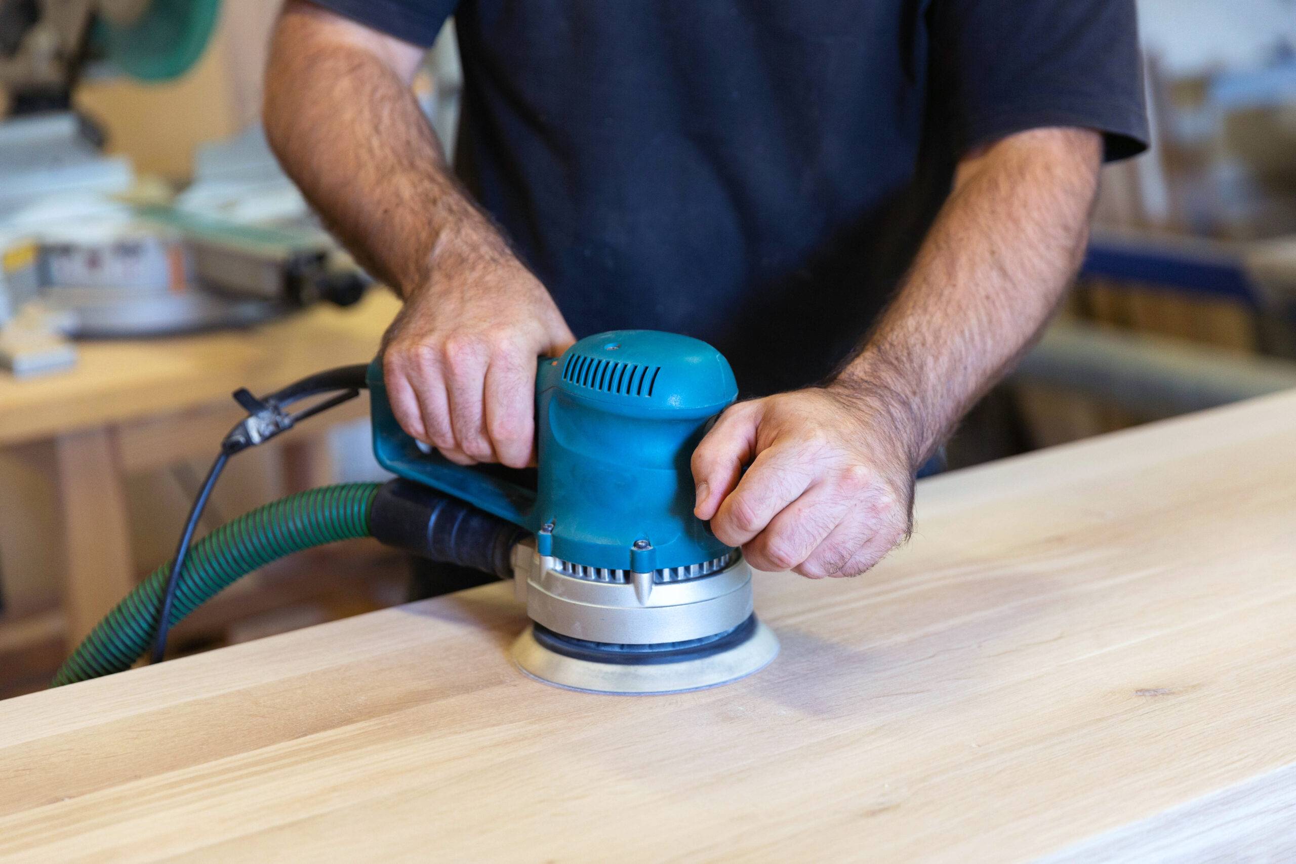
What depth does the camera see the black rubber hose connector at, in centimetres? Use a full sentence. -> The range from the camera to the black rubber hose connector is 112.4 cm.
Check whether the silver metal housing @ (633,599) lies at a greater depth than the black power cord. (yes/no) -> No.
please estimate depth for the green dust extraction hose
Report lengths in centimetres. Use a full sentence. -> The green dust extraction hose is at a depth of 115.3 cm.
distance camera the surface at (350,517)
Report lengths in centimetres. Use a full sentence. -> The depth of the surface at (350,517) is 113.8 cm.
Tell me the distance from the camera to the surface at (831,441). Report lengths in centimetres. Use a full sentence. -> The surface at (831,441) appears at a camera distance of 101.0 cm.
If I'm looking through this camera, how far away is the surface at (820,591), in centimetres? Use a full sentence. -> The camera sees the surface at (820,591) at a depth of 115.6 cm.
